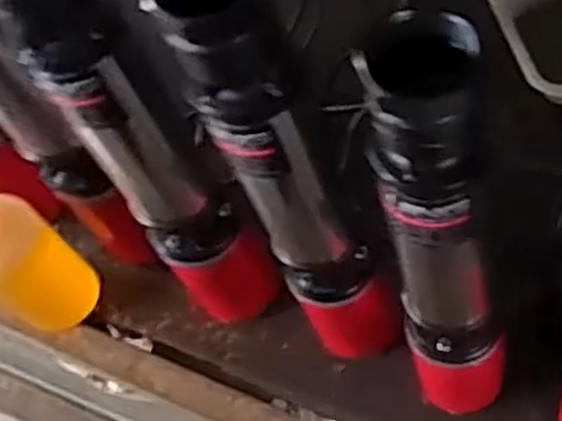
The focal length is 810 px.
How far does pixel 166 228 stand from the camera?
2.185 feet

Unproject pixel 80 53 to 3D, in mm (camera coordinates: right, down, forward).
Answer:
(-105, -86, 493)

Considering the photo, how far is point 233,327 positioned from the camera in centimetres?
80.2

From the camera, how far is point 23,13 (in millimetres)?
462

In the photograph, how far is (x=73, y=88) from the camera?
514 mm

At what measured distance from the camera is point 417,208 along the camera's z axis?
0.415m

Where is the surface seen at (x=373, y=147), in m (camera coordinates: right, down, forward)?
(0.048, -0.031, 0.407)

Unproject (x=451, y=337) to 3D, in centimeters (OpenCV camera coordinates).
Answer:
(12.3, 9.1, 56.7)

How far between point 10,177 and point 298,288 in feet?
1.027

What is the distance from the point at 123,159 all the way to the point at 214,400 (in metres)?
0.290

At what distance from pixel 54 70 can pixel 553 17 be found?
56.4cm

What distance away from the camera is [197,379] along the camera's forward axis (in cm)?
79.3

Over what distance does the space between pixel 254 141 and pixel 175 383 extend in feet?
1.290

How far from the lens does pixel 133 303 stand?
844 mm

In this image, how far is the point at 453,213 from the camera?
1.352 feet

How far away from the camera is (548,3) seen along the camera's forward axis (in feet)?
2.794
